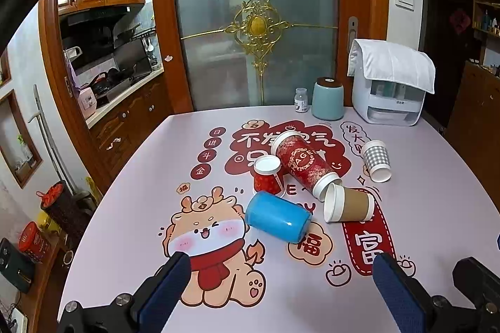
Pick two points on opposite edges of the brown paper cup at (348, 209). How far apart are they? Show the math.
Actual size ≈ 6.1 cm
Edge pixels: (346, 221), (352, 189)
Size in pixels = √((352 - 346)² + (221 - 189)²) = 33 px
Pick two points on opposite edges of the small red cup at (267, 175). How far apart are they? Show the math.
Actual size ≈ 5.6 cm
Edge pixels: (254, 175), (282, 175)
Size in pixels = 282 - 254 = 28 px
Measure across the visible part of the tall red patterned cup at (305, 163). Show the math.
Actual size ≈ 7.0 cm
Edge pixels: (293, 175), (317, 153)
Size in pixels = √((317 - 293)² + (175 - 153)²) = 33 px
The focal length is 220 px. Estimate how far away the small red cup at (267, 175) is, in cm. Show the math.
Distance = focal length × actual size / size in pixels = 220 × 5.6 / 28 = 44.0 cm
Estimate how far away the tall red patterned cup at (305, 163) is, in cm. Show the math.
Distance = focal length × actual size / size in pixels = 220 × 7.0 / 33 = 46.7 cm
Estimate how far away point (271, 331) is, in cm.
27.3
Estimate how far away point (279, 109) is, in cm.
78.7
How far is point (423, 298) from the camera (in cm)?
6.7
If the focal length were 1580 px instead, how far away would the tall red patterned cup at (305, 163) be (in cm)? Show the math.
Distance = focal length × actual size / size in pixels = 1580 × 7.0 / 33 = 335.2 cm
